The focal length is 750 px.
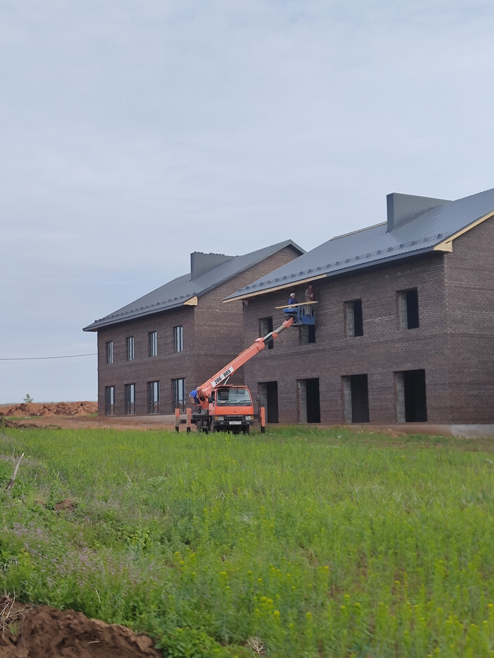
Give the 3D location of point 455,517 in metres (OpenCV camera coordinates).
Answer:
(2.56, 2.31, 9.23)

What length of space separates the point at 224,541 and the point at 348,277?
22.0 metres

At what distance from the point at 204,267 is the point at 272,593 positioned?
40.4 m

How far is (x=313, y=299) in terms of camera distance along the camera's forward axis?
31453 millimetres

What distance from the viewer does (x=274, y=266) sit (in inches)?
1686

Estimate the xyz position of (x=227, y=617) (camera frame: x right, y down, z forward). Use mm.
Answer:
(-164, 2419, 6293)

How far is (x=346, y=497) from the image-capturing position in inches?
439

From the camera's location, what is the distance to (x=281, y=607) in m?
6.41

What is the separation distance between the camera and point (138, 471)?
1431 cm

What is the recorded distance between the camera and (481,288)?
26453 millimetres

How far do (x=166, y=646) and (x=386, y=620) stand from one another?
1.78 meters

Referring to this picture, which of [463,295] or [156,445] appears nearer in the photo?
[156,445]

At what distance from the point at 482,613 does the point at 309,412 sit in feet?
95.0

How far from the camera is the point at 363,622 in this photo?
236 inches

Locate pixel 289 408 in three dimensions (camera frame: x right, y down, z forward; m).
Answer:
(1.83, 3.43, 32.56)

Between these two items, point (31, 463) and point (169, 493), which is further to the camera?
point (31, 463)

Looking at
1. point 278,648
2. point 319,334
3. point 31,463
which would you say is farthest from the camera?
point 319,334

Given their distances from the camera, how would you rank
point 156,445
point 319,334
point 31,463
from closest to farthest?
point 31,463
point 156,445
point 319,334

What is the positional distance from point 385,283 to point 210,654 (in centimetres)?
2325

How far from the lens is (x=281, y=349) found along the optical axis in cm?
3322

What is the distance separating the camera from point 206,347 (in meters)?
39.3

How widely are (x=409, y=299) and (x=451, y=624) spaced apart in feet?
81.8

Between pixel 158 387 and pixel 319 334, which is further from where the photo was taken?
pixel 158 387
